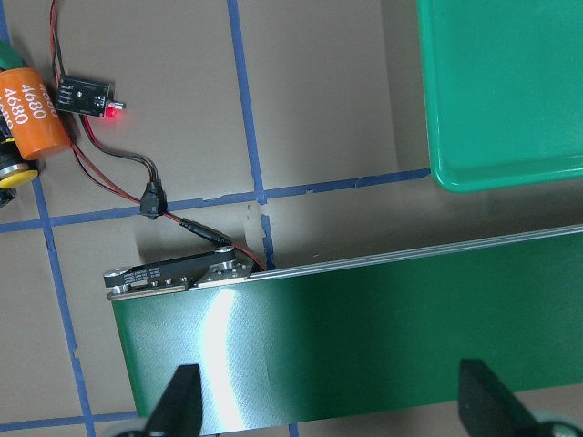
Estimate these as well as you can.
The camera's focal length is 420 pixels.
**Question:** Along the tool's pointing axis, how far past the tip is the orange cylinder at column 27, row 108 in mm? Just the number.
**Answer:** 267

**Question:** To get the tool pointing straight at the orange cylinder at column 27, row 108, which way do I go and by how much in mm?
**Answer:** 273 to the left and 139 up

